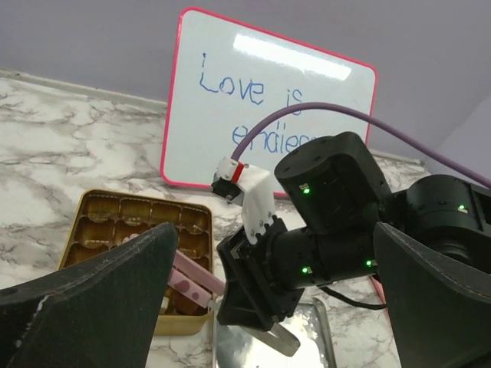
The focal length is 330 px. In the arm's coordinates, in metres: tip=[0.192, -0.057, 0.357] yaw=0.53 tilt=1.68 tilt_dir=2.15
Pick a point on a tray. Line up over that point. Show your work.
Tray: at (116, 215)
Spot straight below the gripper: below the image
Gap right in the image ≈ -0.125 m
Gap up in the image ≈ 0.228 m
Image right, in the arm's axes = (cos(yaw), sin(yaw)) = (cos(0.53), sin(0.53)) = (0.863, 0.506)
Image up, in the arm's axes = (-sin(yaw), cos(yaw)) = (-0.506, 0.863)
Move = gap right * image right + gap up * image up = -0.125 * (0.863, 0.506) + 0.228 * (-0.506, 0.863) = (-0.223, 0.134) m
Target = tip + move = (0.192, -0.057) + (-0.223, 0.134) = (-0.031, 0.077) m
Distance to move = sqrt((-0.223)^2 + 0.134^2) = 0.260 m
Lined up to begin with (within 0.02 m)? 0.260 >= 0.02, so no
